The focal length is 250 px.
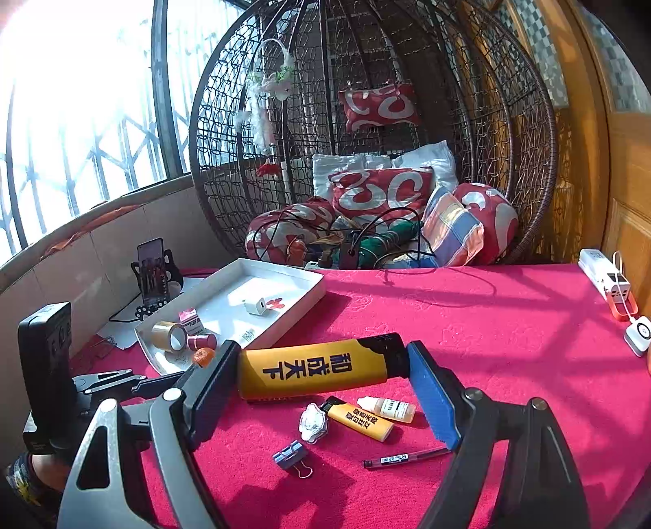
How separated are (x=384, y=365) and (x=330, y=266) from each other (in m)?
0.471

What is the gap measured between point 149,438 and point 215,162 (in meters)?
0.790

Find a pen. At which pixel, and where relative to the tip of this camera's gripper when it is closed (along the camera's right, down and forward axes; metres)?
[407,458], offset (0.075, 0.129, 0.043)

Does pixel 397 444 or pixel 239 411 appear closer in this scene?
pixel 397 444

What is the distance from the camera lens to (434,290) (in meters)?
0.401

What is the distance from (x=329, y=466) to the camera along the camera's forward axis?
0.188 meters

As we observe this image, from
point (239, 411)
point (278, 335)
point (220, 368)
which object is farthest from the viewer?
point (278, 335)

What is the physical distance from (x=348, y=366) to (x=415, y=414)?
17.9 centimetres

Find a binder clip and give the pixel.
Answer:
(291,454)

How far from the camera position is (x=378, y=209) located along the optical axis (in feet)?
2.715

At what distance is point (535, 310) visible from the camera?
0.286m

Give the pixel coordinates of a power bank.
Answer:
(606, 281)

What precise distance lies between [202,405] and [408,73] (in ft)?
3.602

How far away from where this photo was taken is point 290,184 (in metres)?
0.920

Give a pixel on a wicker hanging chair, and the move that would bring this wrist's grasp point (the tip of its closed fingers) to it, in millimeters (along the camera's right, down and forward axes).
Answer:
[329, 101], offset (25, -758, 738)

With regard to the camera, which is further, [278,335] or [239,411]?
[278,335]

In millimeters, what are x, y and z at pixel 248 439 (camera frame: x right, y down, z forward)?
(-82, 182, 225)

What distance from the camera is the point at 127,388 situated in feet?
0.529

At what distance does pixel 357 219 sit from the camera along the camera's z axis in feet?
2.756

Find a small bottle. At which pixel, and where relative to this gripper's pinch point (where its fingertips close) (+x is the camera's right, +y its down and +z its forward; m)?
(391, 408), offset (0.066, 0.095, 0.087)

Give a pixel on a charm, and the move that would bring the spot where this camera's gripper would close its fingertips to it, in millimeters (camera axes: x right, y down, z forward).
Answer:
(313, 421), offset (-11, 113, 95)

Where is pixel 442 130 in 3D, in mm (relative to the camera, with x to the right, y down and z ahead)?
(466, -560, 778)

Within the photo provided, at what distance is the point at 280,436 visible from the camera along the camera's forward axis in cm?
22.7
